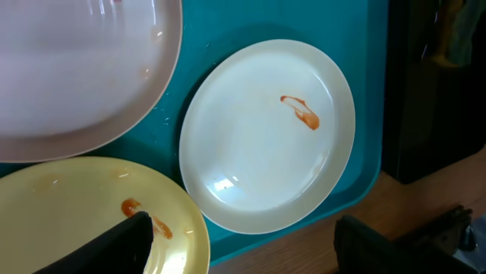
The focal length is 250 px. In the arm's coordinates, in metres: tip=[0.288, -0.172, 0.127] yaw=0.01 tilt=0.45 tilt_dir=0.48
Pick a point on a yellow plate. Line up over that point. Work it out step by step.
Yellow plate: pixel (76, 213)
Going straight down, the gripper lands at: (184, 142)
Offset right in the image: about -0.086 m
Offset up in the image: about -0.051 m
Image right, in the arm's axes = (cos(yaw), sin(yaw)) = (cos(0.01), sin(0.01)) = (1.000, 0.010)
Image up, in the arm's axes = (-sin(yaw), cos(yaw)) = (-0.010, 1.000)
Move = offset right * image right + offset up * image up = -0.086 * (1.000, 0.010) + (-0.051) * (-0.010, 1.000) = (-0.085, -0.052) m
New position = tip + move = (0.288, -0.172) + (-0.085, -0.052) = (0.203, -0.224) m
Distance to move = sqrt((-0.085)^2 + (-0.052)^2) = 0.100 m
Lined up before the move (within 0.02 m)? 0.100 >= 0.02, so no
